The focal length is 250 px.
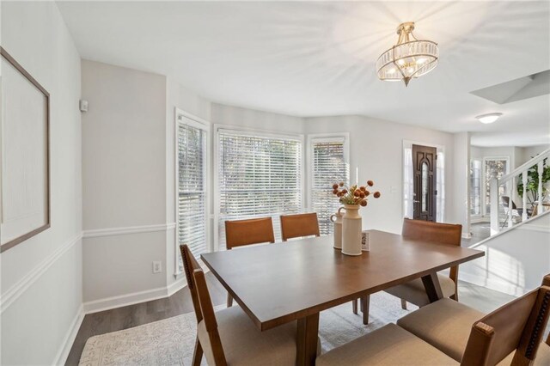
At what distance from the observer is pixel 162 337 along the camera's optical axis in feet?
6.64

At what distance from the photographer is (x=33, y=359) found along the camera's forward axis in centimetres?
131

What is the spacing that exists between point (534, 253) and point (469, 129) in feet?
11.7

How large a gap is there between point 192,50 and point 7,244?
186cm

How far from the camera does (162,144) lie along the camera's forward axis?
8.77 feet

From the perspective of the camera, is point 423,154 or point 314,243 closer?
point 314,243

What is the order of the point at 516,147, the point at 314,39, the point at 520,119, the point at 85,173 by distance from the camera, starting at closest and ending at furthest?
1. the point at 314,39
2. the point at 85,173
3. the point at 520,119
4. the point at 516,147

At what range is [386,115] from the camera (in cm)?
429

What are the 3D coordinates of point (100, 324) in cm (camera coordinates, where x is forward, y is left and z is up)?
(219, 155, -125)

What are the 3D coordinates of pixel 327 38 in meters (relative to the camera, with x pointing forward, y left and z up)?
(1.95, -0.42, 1.14)

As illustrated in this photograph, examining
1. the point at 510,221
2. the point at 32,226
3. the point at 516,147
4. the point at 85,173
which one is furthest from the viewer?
the point at 516,147

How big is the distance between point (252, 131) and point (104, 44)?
213 centimetres

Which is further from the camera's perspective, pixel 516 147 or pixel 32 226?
pixel 516 147

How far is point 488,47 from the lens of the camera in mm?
2070

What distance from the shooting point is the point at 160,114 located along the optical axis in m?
2.67

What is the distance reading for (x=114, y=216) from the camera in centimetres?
246

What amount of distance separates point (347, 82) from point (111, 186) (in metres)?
2.75

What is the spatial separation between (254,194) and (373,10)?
110 inches

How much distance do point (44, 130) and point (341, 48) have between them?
2.20m

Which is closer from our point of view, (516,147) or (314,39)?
(314,39)

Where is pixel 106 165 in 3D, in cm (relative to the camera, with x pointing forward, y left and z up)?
(243, 164, 17)

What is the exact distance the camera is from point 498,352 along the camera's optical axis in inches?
31.7

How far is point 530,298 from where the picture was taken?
0.87m
